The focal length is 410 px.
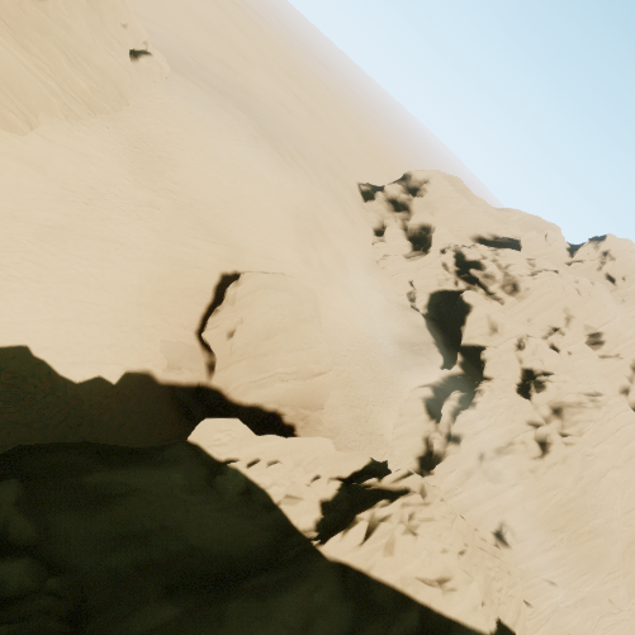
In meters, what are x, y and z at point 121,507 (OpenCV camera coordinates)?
(-4.76, 4.57, 10.43)

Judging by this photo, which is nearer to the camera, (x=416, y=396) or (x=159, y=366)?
(x=159, y=366)

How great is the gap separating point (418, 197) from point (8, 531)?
76.6m

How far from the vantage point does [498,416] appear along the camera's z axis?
35.6 metres

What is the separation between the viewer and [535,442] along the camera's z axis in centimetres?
3394

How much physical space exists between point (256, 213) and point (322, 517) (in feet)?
88.6

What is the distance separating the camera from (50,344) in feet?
63.4

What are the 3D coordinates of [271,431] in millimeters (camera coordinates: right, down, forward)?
(-2712, 6790, 25312)

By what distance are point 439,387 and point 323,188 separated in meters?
33.0

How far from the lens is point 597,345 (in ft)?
171

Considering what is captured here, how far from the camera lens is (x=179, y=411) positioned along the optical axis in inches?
891

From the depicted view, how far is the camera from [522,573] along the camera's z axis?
3019cm

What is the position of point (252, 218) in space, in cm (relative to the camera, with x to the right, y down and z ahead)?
(-544, -856, 3420)

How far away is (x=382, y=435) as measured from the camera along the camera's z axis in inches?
1312

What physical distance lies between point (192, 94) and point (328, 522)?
132 feet

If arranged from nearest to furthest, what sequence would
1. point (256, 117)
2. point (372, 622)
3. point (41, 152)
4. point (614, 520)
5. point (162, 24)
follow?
point (372, 622) → point (41, 152) → point (614, 520) → point (256, 117) → point (162, 24)

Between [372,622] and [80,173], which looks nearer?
[372,622]

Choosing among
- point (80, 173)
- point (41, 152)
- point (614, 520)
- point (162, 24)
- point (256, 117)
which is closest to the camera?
point (41, 152)

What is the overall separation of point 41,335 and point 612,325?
58.4m

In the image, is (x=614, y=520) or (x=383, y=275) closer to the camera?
(x=614, y=520)

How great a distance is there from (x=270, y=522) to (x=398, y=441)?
915 inches

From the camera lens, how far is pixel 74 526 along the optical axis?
929cm

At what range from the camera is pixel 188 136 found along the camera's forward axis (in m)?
32.4
